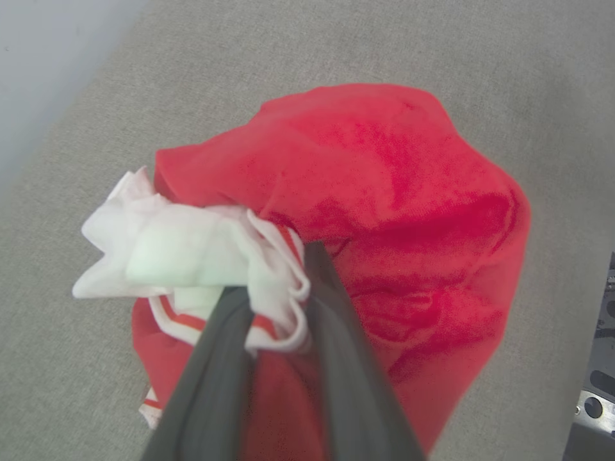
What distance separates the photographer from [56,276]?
9.34 inches

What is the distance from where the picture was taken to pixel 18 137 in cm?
39.5

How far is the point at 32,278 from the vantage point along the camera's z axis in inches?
9.37

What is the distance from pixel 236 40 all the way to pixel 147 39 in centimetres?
9.6

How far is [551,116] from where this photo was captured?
0.951 feet

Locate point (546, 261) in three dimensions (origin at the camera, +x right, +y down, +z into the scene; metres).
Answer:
(0.195, 0.025, 0.258)

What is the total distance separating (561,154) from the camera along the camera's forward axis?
0.928 feet

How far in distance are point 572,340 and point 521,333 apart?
0.049 m

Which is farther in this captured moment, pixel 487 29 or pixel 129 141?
pixel 487 29

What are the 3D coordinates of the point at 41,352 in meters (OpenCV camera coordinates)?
(-0.198, 0.092, 0.222)

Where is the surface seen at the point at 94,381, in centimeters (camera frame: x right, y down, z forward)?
(-15.2, 10.8, 21.6)

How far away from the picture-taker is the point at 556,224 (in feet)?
0.876

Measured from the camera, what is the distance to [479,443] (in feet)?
0.731

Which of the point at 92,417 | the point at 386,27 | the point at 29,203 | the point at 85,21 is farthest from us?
the point at 85,21

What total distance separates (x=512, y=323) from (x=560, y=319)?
47mm

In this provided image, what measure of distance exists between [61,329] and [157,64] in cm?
25.1

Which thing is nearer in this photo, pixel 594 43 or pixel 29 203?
pixel 29 203

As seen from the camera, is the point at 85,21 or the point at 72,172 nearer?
the point at 72,172

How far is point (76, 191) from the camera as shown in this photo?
258 mm

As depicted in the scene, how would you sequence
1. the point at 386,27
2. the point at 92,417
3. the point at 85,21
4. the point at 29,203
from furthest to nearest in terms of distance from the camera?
the point at 85,21, the point at 386,27, the point at 29,203, the point at 92,417

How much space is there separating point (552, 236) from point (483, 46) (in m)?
0.194

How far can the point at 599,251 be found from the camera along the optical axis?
10.63 inches

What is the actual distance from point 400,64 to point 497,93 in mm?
94
